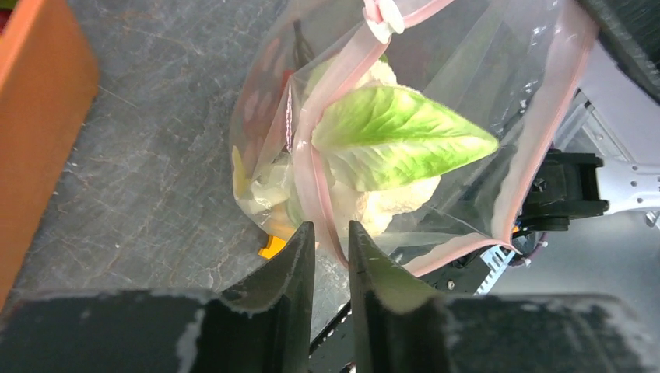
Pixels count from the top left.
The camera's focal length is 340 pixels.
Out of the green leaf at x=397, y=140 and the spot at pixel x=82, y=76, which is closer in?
The green leaf at x=397, y=140

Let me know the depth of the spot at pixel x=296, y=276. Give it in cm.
8.9 cm

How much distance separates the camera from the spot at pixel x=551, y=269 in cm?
49.6 cm

